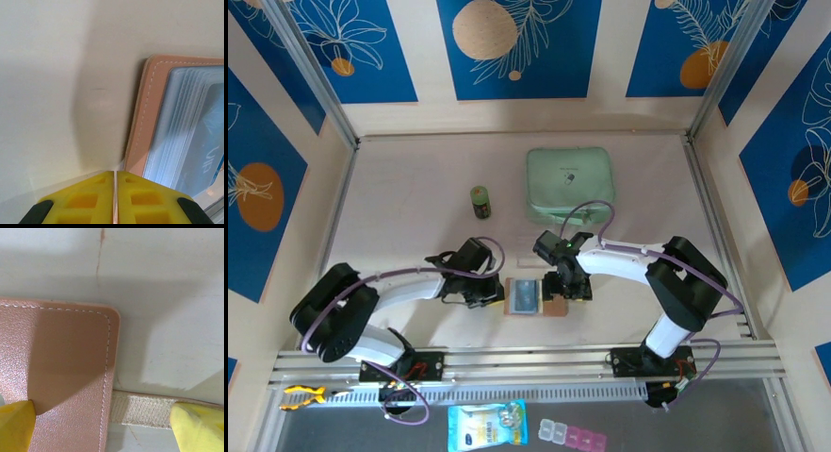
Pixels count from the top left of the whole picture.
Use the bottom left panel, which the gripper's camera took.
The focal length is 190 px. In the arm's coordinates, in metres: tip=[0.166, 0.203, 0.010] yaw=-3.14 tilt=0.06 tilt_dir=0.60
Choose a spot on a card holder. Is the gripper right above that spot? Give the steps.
Card holder: pixel (46, 352)
Spot straight below the gripper: (105, 410)
Offset right in the picture ≈ -0.023 m
Offset up in the picture ≈ 0.035 m
Picture right, in the arm's axes = (cos(yaw), sin(yaw)) = (cos(-3.14), sin(-3.14)) = (-1.000, -0.002)
Picture up, in the arm's axes = (-sin(yaw), cos(yaw)) = (0.002, -1.000)
Move = offset right × picture right + offset up × picture up = -0.023 × (-1.000, -0.002) + 0.035 × (0.002, -1.000) = (0.023, -0.035) m
New position = tip + move = (0.166, 0.203) + (0.023, -0.035) = (0.189, 0.168) m
Distance to move = √(0.023² + (-0.035)²) = 0.042 m
Lined up (within 0.02 m)? 0.042 ≥ 0.02, so no
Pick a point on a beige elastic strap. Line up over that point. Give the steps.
Beige elastic strap: pixel (141, 410)
Spot straight below the gripper: (105, 410)
Offset right in the picture ≈ 0.018 m
Offset up in the picture ≈ 0.003 m
Picture right, in the arm's axes = (cos(yaw), sin(yaw)) = (cos(-3.14), sin(-3.14)) = (-1.000, -0.002)
Picture up, in the arm's axes = (-sin(yaw), cos(yaw)) = (0.002, -1.000)
Move = offset right × picture right + offset up × picture up = 0.018 × (-1.000, -0.002) + 0.003 × (0.002, -1.000) = (-0.018, -0.003) m
New position = tip + move = (0.166, 0.203) + (-0.018, -0.003) = (0.148, 0.200) m
Distance to move = √((-0.018)² + (-0.003)²) = 0.018 m
Lined up before moving (within 0.02 m)? 0.018 < 0.02, so yes
